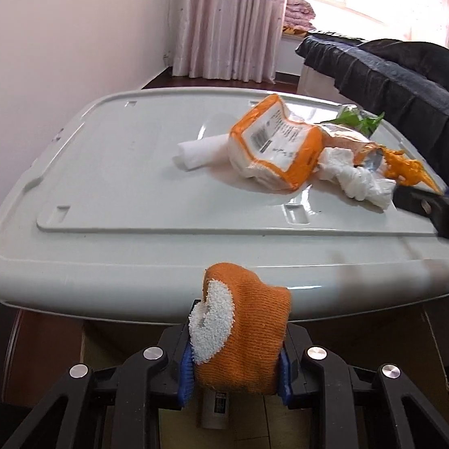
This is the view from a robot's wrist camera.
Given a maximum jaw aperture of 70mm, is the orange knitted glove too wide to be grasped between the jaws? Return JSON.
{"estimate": false}
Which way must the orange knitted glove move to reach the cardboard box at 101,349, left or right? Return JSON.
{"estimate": "left"}
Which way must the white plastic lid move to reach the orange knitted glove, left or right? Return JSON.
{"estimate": "right"}
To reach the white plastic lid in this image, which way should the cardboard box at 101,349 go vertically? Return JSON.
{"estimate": "up"}
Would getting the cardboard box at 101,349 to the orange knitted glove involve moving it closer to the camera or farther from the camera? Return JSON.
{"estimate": "closer"}
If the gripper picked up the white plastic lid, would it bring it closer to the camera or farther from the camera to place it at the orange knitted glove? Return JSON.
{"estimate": "closer"}
